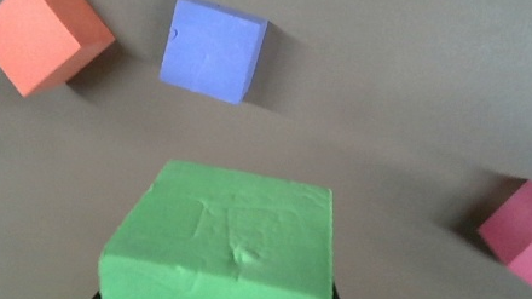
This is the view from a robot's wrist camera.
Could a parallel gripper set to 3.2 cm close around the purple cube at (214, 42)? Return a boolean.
false
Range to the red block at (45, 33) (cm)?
roughly 32.9 cm
